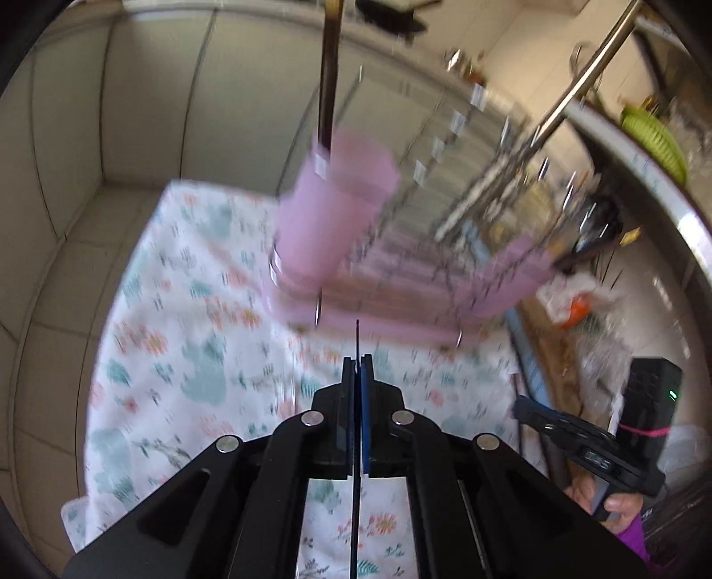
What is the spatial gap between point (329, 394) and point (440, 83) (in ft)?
3.232

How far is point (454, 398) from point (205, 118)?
0.990 m

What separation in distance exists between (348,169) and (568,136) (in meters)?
1.042

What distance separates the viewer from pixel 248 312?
0.798 ft

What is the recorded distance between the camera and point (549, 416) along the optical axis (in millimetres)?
170

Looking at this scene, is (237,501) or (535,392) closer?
(237,501)

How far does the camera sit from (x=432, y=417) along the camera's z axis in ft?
0.881

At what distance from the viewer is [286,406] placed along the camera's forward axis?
0.695ft

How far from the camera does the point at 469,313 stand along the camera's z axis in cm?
30.1

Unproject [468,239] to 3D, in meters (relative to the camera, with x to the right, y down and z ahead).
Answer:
(0.262, -0.129, 0.598)

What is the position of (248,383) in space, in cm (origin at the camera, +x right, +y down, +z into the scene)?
(-9.1, 7.4, 20.8)

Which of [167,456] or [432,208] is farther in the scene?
[432,208]

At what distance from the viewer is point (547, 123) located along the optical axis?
391mm

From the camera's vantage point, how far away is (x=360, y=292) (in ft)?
0.882

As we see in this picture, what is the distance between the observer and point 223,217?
284 millimetres

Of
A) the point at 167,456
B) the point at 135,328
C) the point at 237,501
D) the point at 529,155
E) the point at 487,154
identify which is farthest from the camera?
the point at 487,154

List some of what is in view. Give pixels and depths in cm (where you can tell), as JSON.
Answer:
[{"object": "dark stick-like handle", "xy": [329, 76]}, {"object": "tall pink utensil cup", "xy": [329, 214], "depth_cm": 17.0}, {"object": "thin black knife", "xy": [357, 343]}, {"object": "floral tablecloth", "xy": [187, 356], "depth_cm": 19.3}, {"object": "wire dish rack", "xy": [467, 214]}]

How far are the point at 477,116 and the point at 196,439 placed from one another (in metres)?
1.148
